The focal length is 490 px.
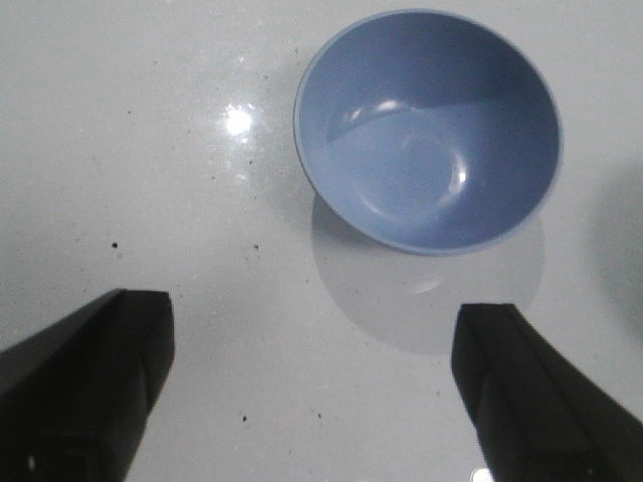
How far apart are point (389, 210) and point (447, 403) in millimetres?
109

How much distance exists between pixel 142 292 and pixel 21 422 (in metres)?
0.039

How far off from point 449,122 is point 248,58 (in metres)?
0.135

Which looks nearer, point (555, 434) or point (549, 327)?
point (555, 434)

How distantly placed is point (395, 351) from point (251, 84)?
18.5 cm

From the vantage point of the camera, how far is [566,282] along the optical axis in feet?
0.928

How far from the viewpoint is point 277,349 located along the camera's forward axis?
265mm

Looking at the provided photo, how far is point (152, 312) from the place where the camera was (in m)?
0.099

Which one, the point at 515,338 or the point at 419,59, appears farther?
the point at 419,59

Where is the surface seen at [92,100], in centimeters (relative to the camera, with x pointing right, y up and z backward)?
(-14.2, 7.3, -30.7)

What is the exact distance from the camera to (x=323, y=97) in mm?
275

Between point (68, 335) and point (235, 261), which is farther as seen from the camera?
point (235, 261)

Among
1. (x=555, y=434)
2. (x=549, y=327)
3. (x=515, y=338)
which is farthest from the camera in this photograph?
(x=549, y=327)

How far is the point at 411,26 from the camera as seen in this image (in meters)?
0.277

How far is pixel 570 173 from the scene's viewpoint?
305 mm

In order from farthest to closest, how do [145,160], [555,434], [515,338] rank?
[145,160], [515,338], [555,434]

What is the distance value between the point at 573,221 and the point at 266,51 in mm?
218

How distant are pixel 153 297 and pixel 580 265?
259mm

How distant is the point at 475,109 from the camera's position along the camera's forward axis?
294mm

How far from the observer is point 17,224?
0.918 ft

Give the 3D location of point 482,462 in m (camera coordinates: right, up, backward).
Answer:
(0.081, -0.123, -0.252)

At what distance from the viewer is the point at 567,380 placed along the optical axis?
0.084m

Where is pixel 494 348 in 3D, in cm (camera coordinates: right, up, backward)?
(3.2, -2.4, -9.3)
